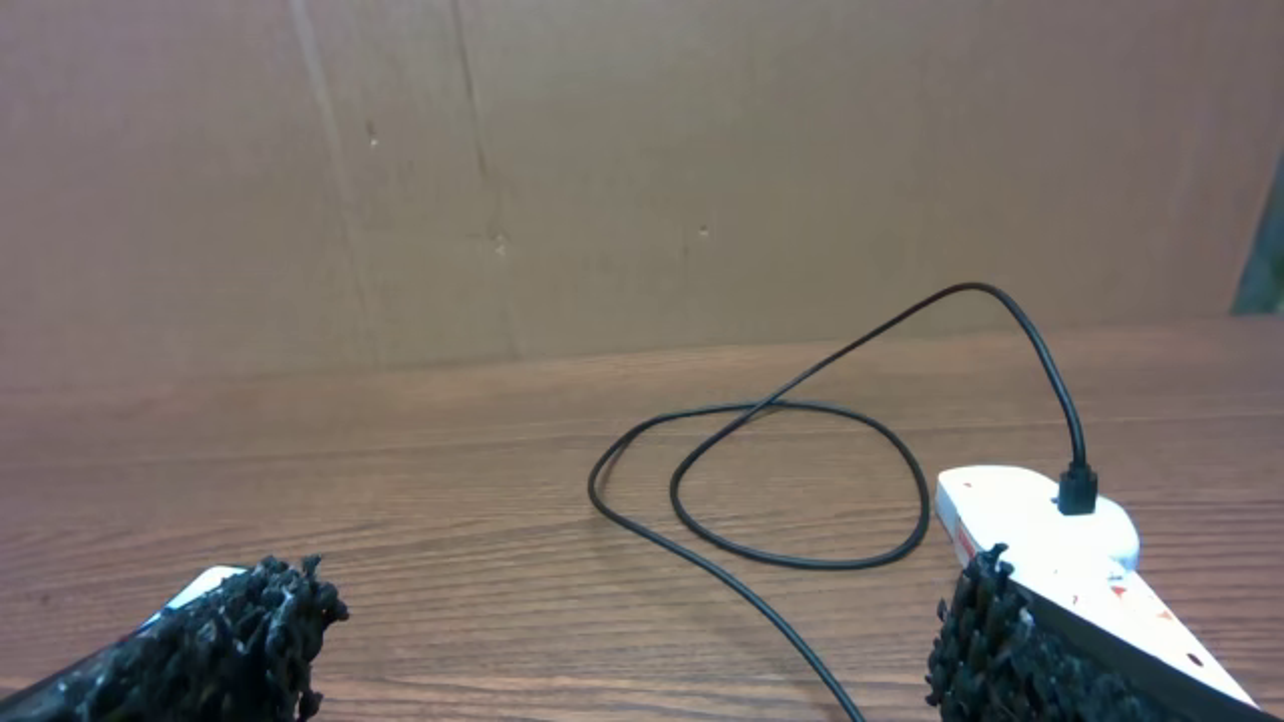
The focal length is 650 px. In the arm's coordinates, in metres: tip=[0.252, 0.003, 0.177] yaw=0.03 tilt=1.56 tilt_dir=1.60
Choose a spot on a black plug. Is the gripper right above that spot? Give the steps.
Black plug: at (1076, 494)
Where the gripper would land: below the image
Gap right in the image ~ 0.184 m
Gap up in the image ~ 0.166 m
Image right, in the arm's axes = (cos(yaw), sin(yaw)) = (cos(0.03), sin(0.03)) = (1.000, 0.030)
Image up, in the arm's axes = (-sin(yaw), cos(yaw)) = (-0.030, 1.000)
Move = gap right * image right + gap up * image up = 0.184 * (1.000, 0.030) + 0.166 * (-0.030, 1.000) = (0.179, 0.172) m
Goal = tip + move = (0.252, 0.003) + (0.179, 0.172) = (0.431, 0.175) m
Length of the move = sqrt(0.179**2 + 0.172**2) = 0.248 m
Lined up (within 0.02 m)? 0.248 >= 0.02, so no
